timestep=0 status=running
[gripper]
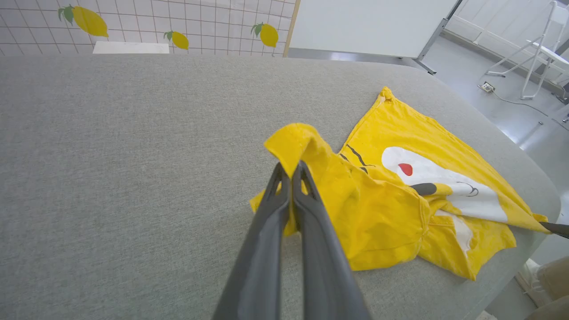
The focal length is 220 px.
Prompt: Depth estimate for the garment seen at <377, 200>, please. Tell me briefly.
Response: About 200 mm from the camera.

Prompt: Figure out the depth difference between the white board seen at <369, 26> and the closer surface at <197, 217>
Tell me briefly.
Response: The white board seen at <369, 26> sits 1042 mm further back.

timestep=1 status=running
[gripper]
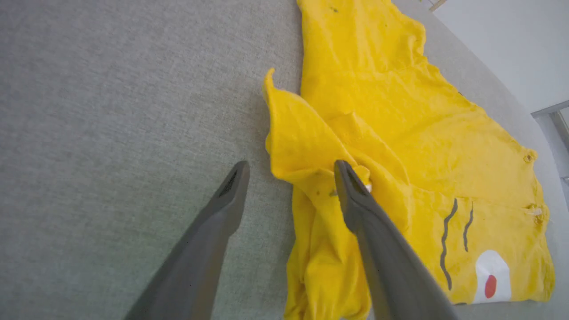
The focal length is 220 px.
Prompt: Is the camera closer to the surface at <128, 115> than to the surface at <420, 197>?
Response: yes

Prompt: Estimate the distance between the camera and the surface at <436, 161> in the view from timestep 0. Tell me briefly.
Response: 315 mm, roughly.

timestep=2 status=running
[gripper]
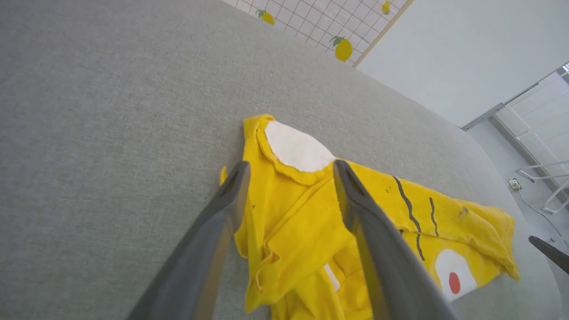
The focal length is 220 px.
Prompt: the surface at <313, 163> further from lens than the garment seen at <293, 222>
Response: yes

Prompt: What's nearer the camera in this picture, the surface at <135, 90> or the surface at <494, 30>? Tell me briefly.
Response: The surface at <135, 90> is in front.

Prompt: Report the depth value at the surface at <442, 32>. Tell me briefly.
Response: The depth is 1023 mm.

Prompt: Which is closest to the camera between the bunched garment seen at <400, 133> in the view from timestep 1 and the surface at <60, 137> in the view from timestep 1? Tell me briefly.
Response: It's the surface at <60, 137> in the view from timestep 1.

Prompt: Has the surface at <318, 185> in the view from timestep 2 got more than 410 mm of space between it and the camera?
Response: no

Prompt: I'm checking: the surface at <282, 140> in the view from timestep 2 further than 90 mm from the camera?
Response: yes

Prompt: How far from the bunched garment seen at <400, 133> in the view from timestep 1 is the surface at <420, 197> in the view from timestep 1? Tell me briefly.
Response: 58 mm or so.

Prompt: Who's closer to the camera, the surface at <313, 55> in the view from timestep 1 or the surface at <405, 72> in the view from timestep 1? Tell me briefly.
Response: the surface at <313, 55> in the view from timestep 1

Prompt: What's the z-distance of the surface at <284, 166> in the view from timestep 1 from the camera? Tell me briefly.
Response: Maybe 124 mm.

